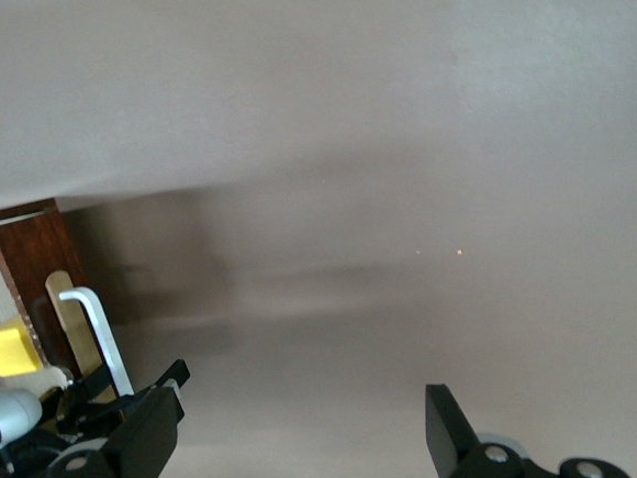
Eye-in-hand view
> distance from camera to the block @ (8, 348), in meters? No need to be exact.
about 0.43 m
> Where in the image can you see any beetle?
not in this picture
